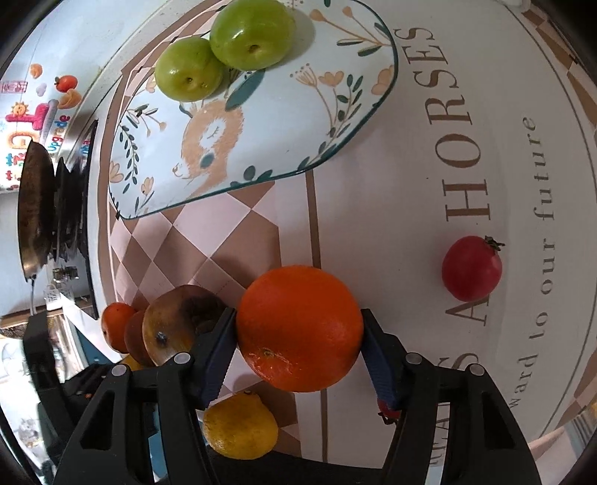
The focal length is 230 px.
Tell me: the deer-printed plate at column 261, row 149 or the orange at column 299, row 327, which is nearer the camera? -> the orange
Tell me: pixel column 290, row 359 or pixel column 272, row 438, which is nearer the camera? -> pixel column 290, row 359
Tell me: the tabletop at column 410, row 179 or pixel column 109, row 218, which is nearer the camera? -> the tabletop at column 410, row 179
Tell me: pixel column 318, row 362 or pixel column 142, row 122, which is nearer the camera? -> pixel column 318, row 362
